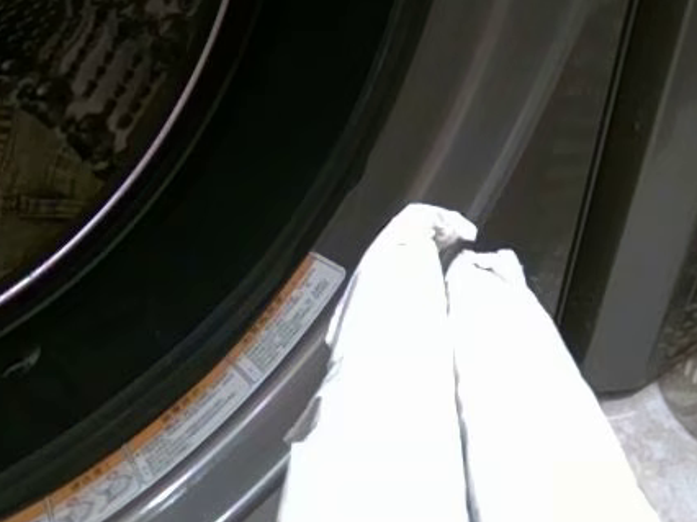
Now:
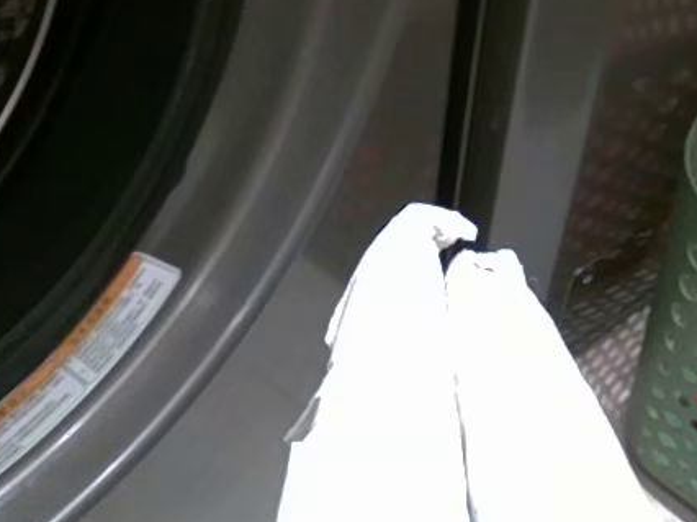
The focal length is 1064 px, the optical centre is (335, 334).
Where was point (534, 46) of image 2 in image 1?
[686, 45]
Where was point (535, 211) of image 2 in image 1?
[668, 212]
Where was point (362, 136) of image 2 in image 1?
[530, 136]
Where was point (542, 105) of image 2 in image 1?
[687, 105]
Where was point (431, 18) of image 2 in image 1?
[604, 17]
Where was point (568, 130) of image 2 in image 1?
out of view
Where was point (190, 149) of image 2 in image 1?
[370, 148]
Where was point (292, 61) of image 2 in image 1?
[466, 60]
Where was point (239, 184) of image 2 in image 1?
[407, 183]
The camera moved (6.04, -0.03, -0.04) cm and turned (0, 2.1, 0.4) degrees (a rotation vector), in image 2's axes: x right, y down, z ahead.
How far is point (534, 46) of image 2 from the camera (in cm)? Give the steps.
Match in image 1: (686, 45)
Lens distortion: small
With the camera's turn undone = (686, 45) rotated by (0, -2.1, -0.4) degrees = (641, 46)
Parallax in x = 641 - 534 = 107 px
Pixels from centre = 641 - 335 = 306 px
Depth = (focal length × move right - pixels from centre × move ahead) / parallax = (1064 × 6.04 - 306 × (-0.04)) / 107 = (6426.56 - (-12.24)) / 107 = 6438.8 / 107 = 60.2 cm
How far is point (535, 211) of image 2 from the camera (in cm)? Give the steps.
Match in image 1: (668, 212)
Lens distortion: small
With the camera's turn undone = (668, 212) rotated by (0, -2.1, -0.4) degrees = (625, 211)
Parallax in x = 625 - 535 = 90 px
Pixels from centre = 625 - 335 = 290 px
Depth = (focal length × move right - pixels from centre × move ahead) / parallax = (1064 × 6.04 - 290 × (-0.04)) / 90 = (6426.56 - (-11.6)) / 90 = 6438.16 / 90 = 71.5 cm
